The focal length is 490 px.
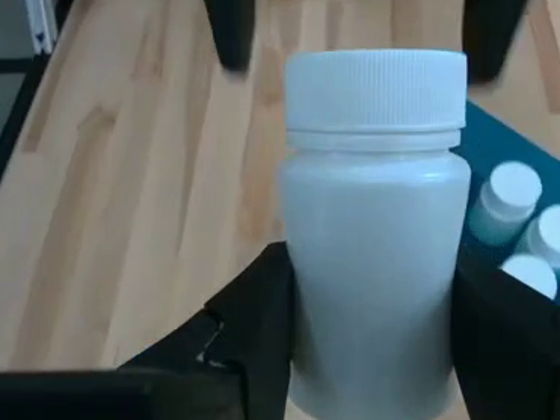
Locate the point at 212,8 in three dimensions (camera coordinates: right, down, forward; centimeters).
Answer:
(-1.3, -3.9, 9.6)

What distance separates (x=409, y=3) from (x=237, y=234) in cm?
31.6

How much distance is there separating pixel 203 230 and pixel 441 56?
36.9 centimetres

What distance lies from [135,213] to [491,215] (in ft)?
0.989

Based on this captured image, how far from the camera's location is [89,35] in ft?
1.859

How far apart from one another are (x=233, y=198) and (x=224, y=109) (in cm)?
10.1

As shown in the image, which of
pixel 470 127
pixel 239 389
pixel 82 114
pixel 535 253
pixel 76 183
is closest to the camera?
pixel 239 389

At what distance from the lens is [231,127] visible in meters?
0.479

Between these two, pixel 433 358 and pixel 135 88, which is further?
pixel 135 88

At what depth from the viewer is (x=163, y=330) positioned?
402mm

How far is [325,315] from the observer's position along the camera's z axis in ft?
0.295

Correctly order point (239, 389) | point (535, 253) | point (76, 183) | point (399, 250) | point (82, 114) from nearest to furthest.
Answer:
point (239, 389)
point (399, 250)
point (535, 253)
point (76, 183)
point (82, 114)

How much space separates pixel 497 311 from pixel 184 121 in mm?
447

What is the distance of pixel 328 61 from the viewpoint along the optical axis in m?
0.082

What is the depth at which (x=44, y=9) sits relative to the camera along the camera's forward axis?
1.828 feet

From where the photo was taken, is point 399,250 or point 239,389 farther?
point 399,250

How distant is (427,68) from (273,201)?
358 mm

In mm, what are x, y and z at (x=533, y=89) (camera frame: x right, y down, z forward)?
(243, -115, 443)

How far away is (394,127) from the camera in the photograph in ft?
0.262

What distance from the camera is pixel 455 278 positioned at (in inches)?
3.56

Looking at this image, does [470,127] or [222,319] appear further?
[470,127]

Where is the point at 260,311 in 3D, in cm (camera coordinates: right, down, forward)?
(-0.3, 1.5, 7.4)

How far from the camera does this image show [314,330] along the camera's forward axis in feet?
0.303
